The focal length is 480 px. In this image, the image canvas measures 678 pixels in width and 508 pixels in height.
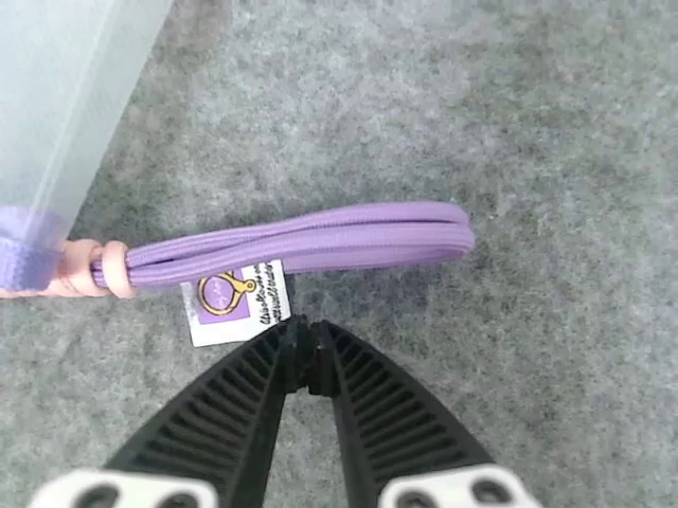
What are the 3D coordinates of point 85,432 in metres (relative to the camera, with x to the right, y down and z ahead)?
(-0.073, 0.049, 0.133)

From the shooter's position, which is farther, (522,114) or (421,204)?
(522,114)

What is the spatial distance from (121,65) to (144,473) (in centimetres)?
9.5

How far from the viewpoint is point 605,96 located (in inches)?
5.72

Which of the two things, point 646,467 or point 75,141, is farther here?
point 646,467

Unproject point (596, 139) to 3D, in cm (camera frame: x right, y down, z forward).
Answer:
(7.4, -3.5, 14.4)

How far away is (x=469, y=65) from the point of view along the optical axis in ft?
0.48

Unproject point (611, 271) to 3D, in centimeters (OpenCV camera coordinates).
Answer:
(7.6, 0.5, 13.9)

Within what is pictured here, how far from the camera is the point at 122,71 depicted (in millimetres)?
120

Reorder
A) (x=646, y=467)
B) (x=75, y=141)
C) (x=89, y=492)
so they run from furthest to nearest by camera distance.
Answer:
(x=646, y=467)
(x=75, y=141)
(x=89, y=492)

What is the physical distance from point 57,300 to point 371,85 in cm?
11.1

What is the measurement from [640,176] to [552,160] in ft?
0.09

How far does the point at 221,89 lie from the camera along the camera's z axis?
14.5cm

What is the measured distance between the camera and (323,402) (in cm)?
13.4

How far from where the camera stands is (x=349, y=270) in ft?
0.46

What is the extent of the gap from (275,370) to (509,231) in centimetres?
7.9

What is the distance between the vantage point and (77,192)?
0.384ft

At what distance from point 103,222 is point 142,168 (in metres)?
0.02

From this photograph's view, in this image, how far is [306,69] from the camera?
0.478ft

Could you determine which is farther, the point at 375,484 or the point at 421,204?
the point at 421,204

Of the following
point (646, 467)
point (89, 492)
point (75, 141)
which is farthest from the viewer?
point (646, 467)

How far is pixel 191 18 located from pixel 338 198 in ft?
0.24

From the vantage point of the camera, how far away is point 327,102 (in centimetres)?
14.4
